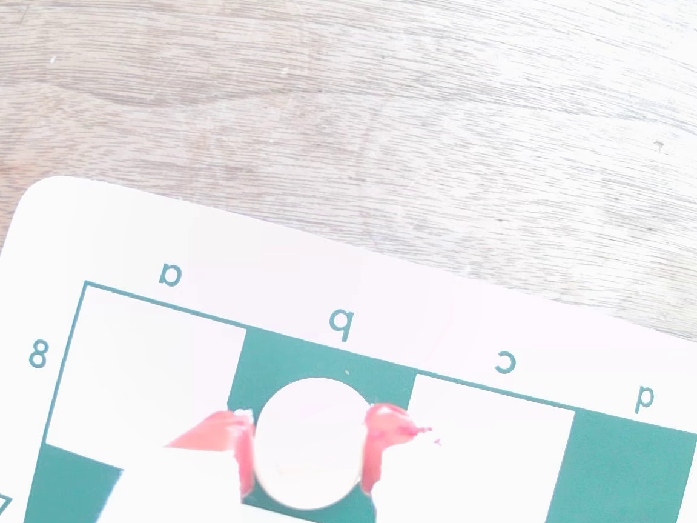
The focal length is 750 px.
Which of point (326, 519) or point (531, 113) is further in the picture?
point (531, 113)

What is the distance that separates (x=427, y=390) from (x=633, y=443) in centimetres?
5.3

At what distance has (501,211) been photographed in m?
0.168

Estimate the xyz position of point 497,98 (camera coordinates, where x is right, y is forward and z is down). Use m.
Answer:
(0.036, 0.173, -0.039)

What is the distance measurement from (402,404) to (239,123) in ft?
0.238

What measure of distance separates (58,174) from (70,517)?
0.079 m

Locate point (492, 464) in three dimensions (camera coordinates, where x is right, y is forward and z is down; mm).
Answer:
(32, 155, 44)

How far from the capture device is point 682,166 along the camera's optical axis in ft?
0.571

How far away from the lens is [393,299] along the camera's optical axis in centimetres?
16.1

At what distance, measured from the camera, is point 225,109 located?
0.551 feet

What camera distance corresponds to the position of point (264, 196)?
0.164m

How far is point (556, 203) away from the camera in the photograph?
169mm

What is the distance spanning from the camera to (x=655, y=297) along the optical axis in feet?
0.546

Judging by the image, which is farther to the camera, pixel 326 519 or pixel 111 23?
pixel 111 23

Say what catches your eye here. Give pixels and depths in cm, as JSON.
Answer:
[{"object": "green-and-cream vinyl chess board", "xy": [611, 502], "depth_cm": 15.5}]

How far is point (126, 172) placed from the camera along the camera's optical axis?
163 millimetres

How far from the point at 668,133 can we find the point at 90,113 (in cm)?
14.6
